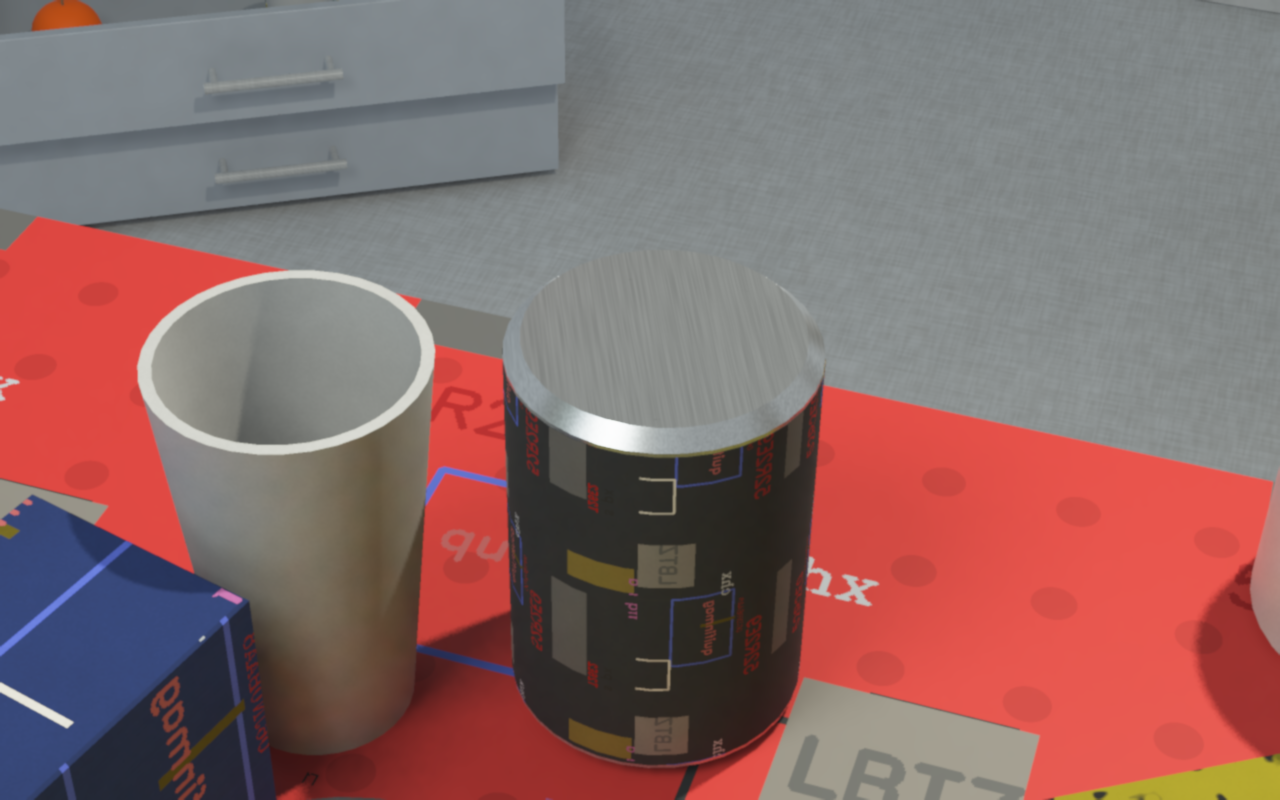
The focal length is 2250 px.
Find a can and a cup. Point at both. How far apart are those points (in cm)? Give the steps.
Can: pixel (660, 503), depth ≈ 49.7 cm
Cup: pixel (304, 503), depth ≈ 49.5 cm
Offset across the image ≈ 7.8 cm
Depth offset = 49.7 - 49.5 = 0.2 cm
Straight-line distance = sqrt(offset across the image^2 + depth offset^2) = sqrt(7.8^2 + 0.2^2) = 7.8 cm
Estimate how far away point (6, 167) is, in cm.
221.6
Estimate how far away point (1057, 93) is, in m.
2.52
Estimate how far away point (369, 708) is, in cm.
55.4
